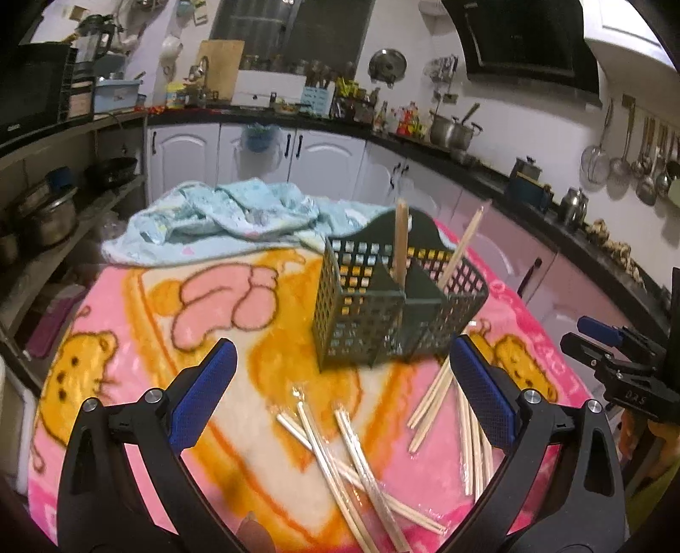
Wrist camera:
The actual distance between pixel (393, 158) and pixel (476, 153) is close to 581 millimeters.
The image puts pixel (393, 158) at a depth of 1142 millimeters.
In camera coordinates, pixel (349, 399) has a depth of 243 millimeters.
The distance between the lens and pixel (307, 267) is 416 millimeters.
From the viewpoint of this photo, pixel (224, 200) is 483 millimeters away.
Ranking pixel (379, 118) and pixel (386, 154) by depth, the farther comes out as pixel (379, 118).
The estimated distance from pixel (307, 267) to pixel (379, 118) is 1722 millimeters.
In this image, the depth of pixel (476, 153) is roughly 1276 millimeters.
